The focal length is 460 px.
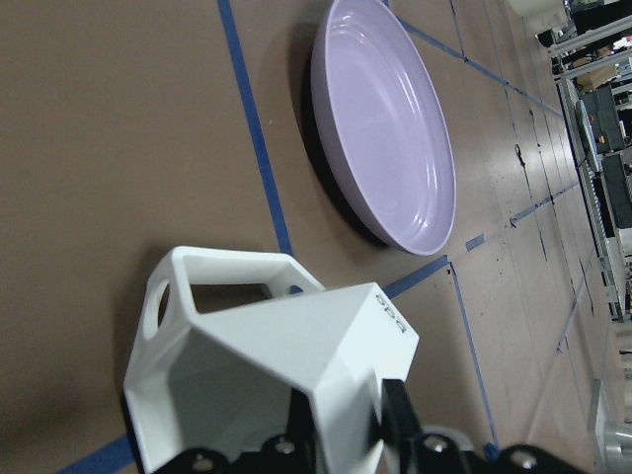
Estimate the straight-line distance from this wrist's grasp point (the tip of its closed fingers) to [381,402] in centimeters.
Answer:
2.3

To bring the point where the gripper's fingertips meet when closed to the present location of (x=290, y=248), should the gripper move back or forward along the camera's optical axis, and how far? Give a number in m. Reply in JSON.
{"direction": "forward", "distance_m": 0.090}

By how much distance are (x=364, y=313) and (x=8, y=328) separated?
0.12 meters

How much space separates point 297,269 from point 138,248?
7.7cm

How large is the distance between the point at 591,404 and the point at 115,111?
3.426 feet

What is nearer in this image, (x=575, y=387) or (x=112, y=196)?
(x=112, y=196)

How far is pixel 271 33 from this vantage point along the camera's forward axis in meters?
0.28

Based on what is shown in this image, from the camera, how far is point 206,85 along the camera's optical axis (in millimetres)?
224

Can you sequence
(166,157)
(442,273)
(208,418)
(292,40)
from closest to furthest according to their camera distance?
(208,418) < (166,157) < (292,40) < (442,273)

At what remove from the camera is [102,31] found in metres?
0.18

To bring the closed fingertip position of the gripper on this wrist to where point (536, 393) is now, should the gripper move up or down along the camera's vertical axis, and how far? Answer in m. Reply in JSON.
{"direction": "down", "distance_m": 0.146}

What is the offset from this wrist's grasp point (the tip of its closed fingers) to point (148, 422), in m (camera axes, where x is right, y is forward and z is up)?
(-0.072, 0.000, -0.007)

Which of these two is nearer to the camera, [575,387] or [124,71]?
[124,71]

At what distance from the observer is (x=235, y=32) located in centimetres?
24.9

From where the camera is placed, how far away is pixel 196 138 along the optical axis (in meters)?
0.21

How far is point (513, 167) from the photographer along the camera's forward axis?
767 millimetres

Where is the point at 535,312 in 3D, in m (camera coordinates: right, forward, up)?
(0.326, 0.688, -0.111)

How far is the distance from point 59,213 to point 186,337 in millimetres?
60

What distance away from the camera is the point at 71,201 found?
15.9 cm

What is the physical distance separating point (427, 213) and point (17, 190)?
312mm

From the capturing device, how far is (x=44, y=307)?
14.5 centimetres

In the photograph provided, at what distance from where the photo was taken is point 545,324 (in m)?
0.73

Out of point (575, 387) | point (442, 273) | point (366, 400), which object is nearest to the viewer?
point (366, 400)

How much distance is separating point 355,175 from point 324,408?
0.16 meters

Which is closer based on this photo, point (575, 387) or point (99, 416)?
point (99, 416)

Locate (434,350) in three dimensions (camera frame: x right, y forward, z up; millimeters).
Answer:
(94, 374, -91)

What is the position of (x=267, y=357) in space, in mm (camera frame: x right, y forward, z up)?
(-16, 142, -37)
